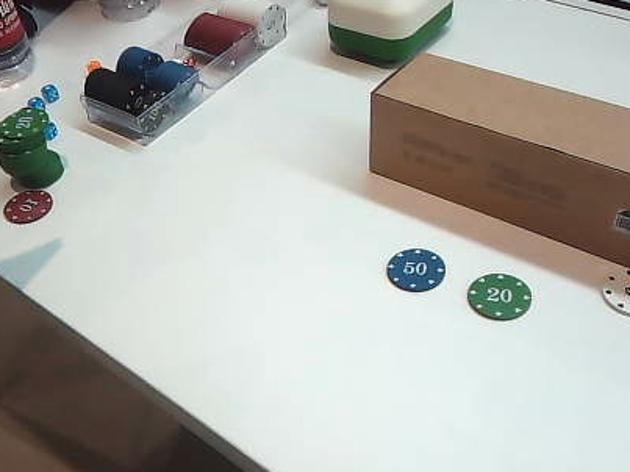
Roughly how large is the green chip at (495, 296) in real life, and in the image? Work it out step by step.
Physical size ≈ 3.8 cm
Edges: (468, 296), (530, 296)
Size in the image = 530 − 468 = 62 px
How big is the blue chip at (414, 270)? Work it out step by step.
Physical size ≈ 3.8 cm
Edges: (386, 270), (444, 270)
Size in the image = 444 − 386 = 58 px
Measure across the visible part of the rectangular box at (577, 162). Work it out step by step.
Physical size ≈ 8.9 cm
Edges: (550, 236), (600, 101)
Size in the image = √((600 − 550)² + (236 − 101)²) = 144 px
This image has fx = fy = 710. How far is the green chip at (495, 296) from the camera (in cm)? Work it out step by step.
Distance from the camera = focal length × physical size / size in the image = 710 × 3.8 / 62 = 43.5 cm
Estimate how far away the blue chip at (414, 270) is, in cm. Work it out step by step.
Distance from the camera = focal length × physical size / size in the image = 710 × 3.8 / 58 = 46.5 cm
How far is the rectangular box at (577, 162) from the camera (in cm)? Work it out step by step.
Distance from the camera = focal length × physical size / size in the image = 710 × 8.9 / 144 = 43.9 cm
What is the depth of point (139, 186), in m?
0.573
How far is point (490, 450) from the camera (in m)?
0.385
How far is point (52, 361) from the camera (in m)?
1.412
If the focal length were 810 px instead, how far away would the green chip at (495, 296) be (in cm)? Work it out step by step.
Distance from the camera = focal length × physical size / size in the image = 810 × 3.8 / 62 = 49.6 cm
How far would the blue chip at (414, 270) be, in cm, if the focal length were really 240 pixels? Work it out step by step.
Distance from the camera = focal length × physical size / size in the image = 240 × 3.8 / 58 = 15.7 cm
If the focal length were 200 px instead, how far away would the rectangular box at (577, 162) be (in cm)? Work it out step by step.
Distance from the camera = focal length × physical size / size in the image = 200 × 8.9 / 144 = 12.4 cm
